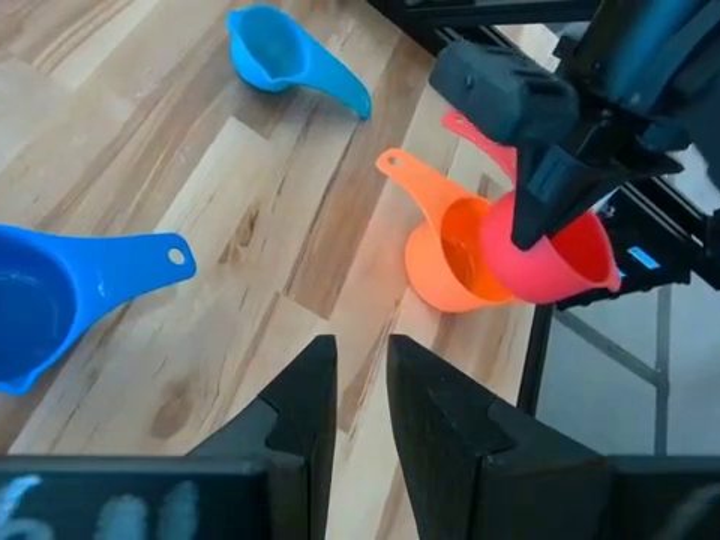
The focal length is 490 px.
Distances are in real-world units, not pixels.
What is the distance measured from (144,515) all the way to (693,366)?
2615 millimetres

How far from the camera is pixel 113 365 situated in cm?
26.6

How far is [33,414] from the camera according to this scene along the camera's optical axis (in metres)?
0.239

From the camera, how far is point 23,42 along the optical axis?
29.1cm

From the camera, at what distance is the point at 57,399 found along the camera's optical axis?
247 millimetres

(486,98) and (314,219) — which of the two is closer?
(486,98)

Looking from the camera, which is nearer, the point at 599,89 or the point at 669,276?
the point at 599,89

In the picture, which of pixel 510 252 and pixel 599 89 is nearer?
pixel 599 89

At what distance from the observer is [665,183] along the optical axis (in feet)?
2.047

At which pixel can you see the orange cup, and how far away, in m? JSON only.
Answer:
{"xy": [449, 257], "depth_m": 0.366}

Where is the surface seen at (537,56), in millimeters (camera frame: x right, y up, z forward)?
(203, 246, 574)

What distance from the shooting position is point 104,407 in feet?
0.846

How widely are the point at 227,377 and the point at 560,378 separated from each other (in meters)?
1.627

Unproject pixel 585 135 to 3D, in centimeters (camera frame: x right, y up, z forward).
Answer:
(9.8, 5.9, 22.1)

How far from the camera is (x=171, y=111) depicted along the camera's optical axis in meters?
0.331

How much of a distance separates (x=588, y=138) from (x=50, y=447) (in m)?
0.302

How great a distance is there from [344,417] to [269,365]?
0.211 feet

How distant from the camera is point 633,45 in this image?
203 mm
